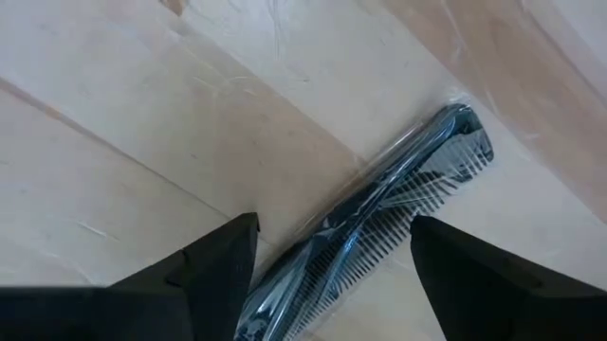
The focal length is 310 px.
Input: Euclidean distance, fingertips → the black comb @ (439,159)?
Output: 0.042 metres
